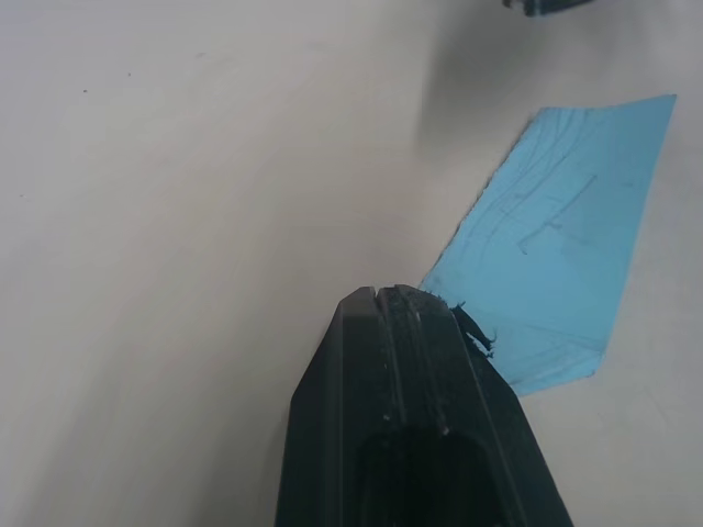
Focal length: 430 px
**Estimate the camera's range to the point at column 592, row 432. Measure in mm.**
83

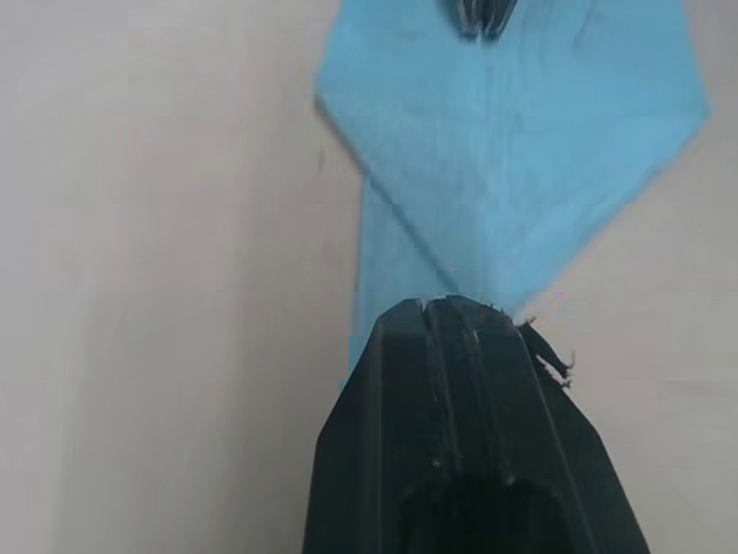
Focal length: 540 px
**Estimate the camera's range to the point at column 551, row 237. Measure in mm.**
109

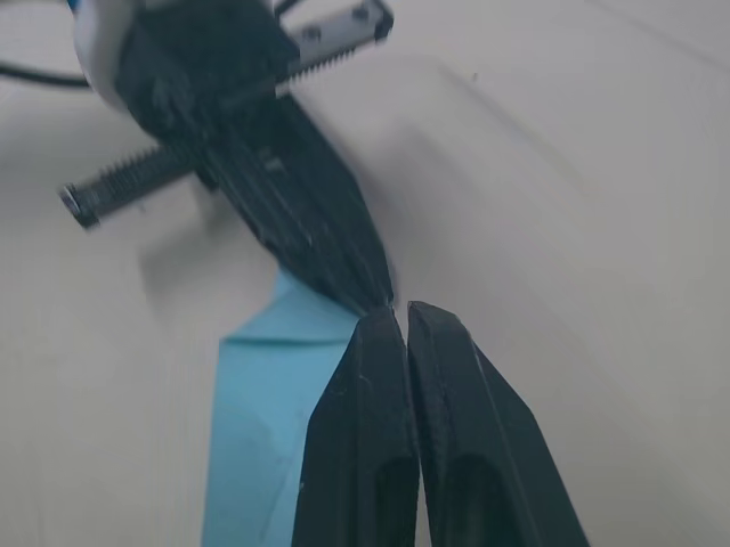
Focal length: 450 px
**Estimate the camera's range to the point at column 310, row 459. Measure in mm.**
61

